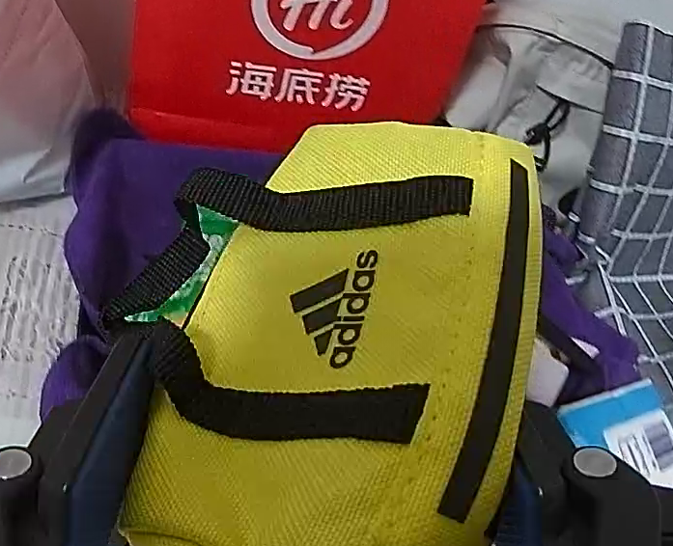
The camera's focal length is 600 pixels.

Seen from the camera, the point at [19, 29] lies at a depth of 27.1 cm.
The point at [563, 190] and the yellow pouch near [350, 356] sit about 43.1 cm from each other.
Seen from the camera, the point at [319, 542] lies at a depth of 8.2 cm.
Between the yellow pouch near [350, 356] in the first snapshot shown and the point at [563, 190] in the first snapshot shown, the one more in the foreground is the yellow pouch near [350, 356] in the first snapshot shown.
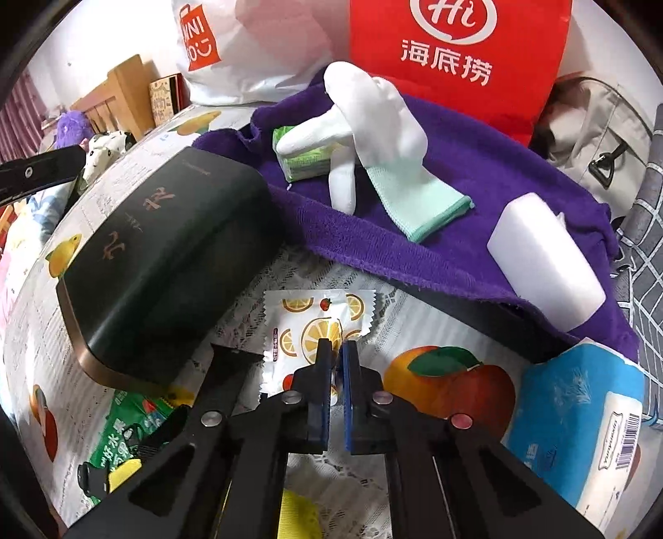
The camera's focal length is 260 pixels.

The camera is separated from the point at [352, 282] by 14.8 cm.
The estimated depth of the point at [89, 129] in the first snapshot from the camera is 36.9 cm.
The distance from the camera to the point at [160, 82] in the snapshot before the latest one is 37.1 cm.
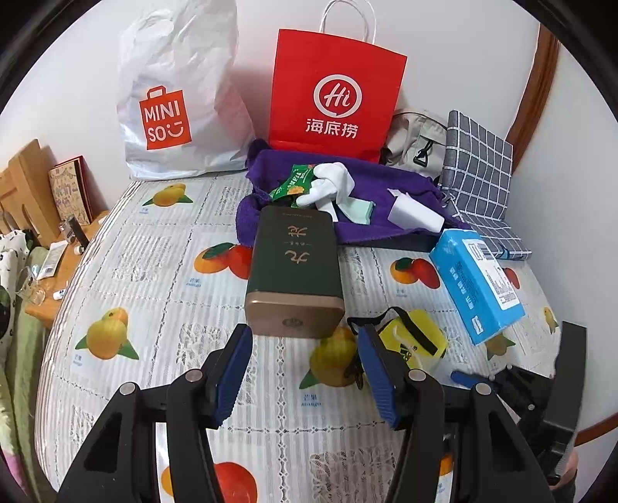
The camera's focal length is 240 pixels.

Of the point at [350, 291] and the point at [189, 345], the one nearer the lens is the point at [189, 345].
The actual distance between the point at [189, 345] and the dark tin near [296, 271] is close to 12.5 cm.
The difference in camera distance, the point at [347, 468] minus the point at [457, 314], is -12.4 cm.
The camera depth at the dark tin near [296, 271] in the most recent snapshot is 19.6 cm.
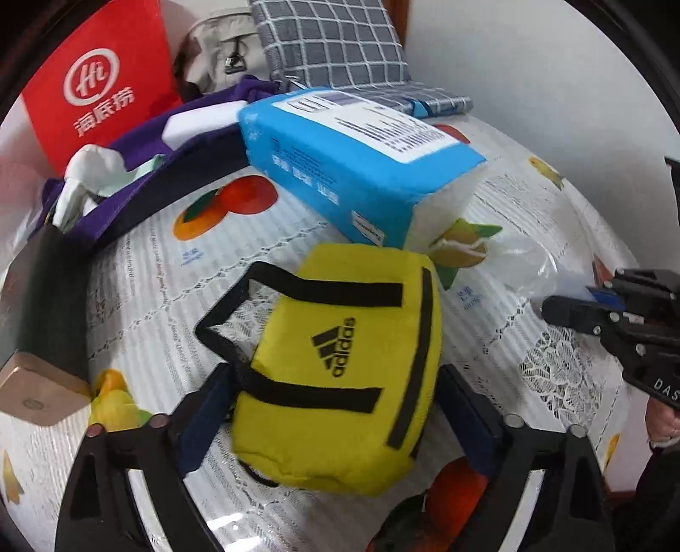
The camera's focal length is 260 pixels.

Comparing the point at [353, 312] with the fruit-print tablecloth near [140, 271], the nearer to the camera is the point at [353, 312].
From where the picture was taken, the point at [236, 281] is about 14.2 cm away.
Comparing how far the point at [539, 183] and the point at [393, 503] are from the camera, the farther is the point at [539, 183].
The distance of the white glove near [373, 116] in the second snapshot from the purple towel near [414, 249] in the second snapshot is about 8.3 cm.
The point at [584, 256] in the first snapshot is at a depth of 44.1 cm.
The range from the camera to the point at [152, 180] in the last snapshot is 14.7 cm.
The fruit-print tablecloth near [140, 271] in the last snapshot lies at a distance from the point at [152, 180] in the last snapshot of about 7.1 cm.
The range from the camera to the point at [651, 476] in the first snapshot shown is 30.0 cm.
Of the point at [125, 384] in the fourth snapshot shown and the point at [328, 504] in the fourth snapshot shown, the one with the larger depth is the point at [125, 384] in the fourth snapshot shown.
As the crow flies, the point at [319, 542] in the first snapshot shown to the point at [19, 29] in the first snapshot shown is 30.6 cm.
